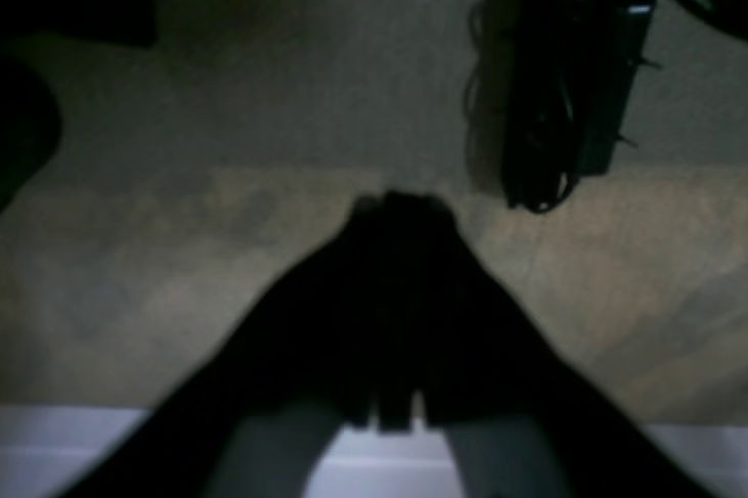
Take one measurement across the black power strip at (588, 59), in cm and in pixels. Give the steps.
Physical size ≈ 12.1 cm
Opposite edges: (517, 45), (637, 69)
Apparent size = √((637 - 517)² + (69 - 45)²) = 122 px
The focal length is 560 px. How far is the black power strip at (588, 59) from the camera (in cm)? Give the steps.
Depth = focal length · physical size / apparent size = 560 · 12.1 / 122 = 55.5 cm
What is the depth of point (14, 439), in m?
1.13
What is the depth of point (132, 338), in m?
0.99
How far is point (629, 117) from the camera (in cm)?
67.8
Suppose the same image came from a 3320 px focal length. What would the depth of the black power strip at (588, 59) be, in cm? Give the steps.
Depth = focal length · physical size / apparent size = 3320 · 12.1 / 122 = 329.3 cm
